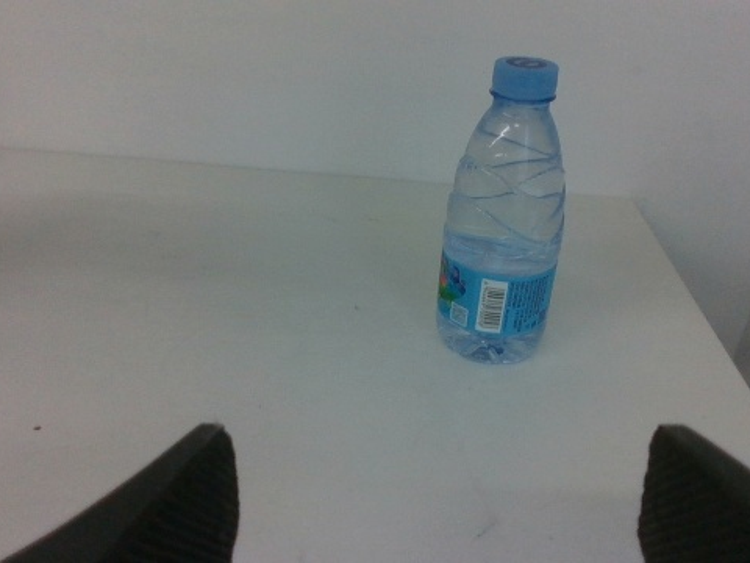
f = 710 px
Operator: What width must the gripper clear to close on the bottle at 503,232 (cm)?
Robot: roughly 6.2 centimetres
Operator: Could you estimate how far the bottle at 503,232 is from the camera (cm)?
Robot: roughly 37.4 centimetres
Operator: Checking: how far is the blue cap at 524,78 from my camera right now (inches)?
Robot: roughly 13.7 inches
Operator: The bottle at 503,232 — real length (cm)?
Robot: roughly 16.8 centimetres
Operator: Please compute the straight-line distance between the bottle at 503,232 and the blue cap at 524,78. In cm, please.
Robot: roughly 7.8 centimetres
